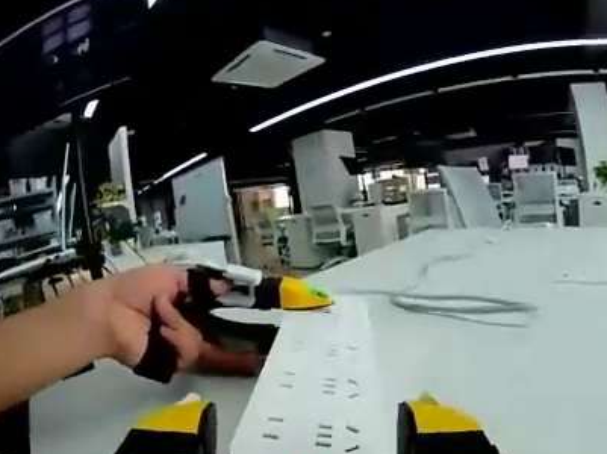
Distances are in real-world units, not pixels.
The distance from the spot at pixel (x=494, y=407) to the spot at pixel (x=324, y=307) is 0.164 metres.
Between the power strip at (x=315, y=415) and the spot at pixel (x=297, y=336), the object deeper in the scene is the spot at pixel (x=297, y=336).
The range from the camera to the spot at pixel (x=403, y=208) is 3.862 metres.
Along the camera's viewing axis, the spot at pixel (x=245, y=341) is 0.263 metres out.
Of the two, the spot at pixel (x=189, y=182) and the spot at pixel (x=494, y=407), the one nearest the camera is the spot at pixel (x=494, y=407).
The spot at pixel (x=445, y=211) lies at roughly 3.194 metres from the camera.
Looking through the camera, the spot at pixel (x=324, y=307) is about 0.272 metres away.
